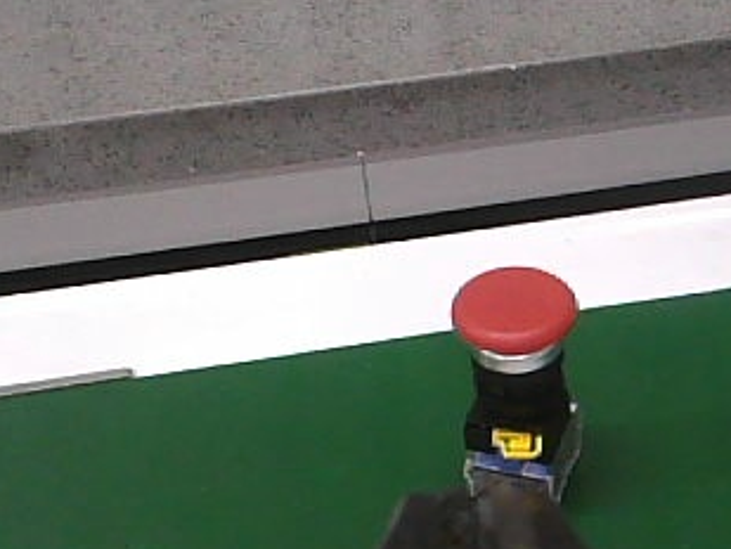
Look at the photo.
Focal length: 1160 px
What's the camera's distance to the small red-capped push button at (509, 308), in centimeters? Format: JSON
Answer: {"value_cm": 33.7}
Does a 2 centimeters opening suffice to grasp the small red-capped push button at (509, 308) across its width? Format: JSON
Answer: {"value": false}
